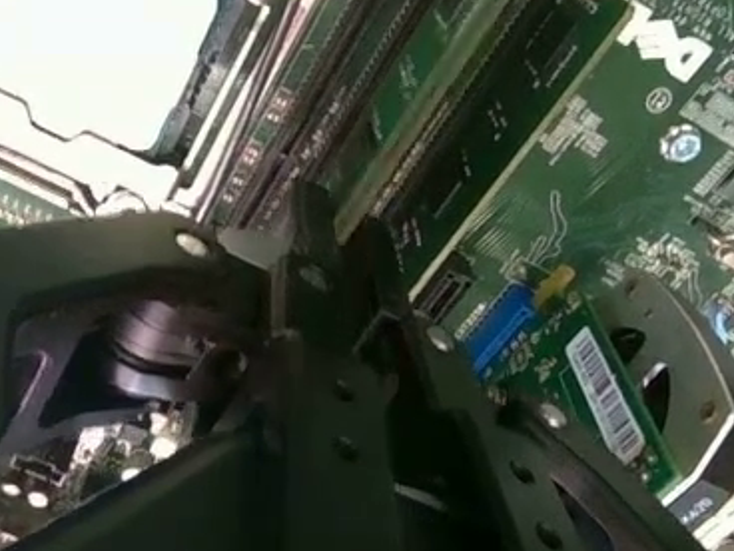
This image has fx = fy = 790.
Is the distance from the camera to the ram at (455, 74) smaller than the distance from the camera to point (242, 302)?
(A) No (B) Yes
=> A
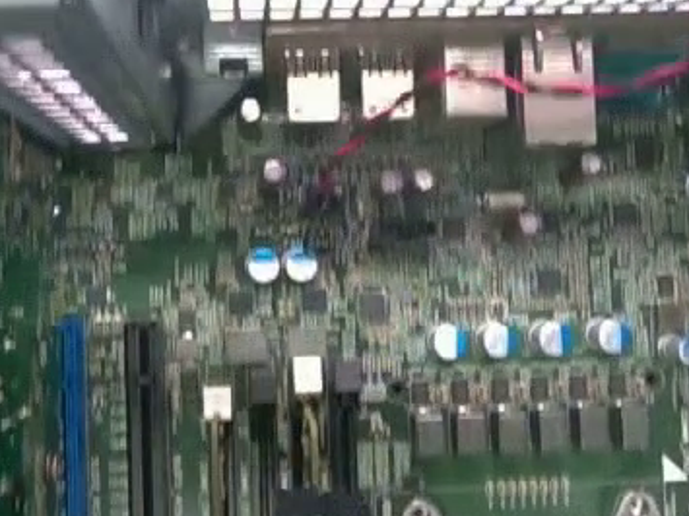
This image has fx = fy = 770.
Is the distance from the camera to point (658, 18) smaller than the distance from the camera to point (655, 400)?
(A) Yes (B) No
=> A
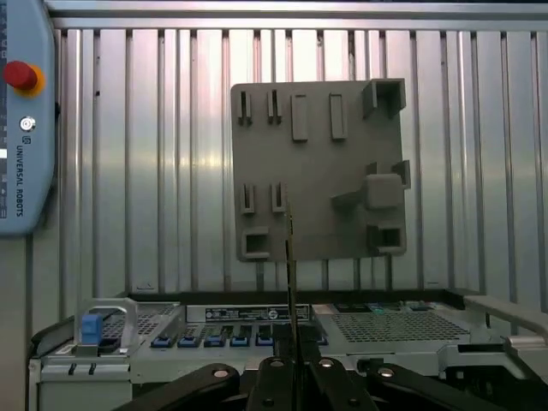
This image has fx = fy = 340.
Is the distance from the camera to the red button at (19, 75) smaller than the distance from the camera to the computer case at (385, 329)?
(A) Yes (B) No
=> B
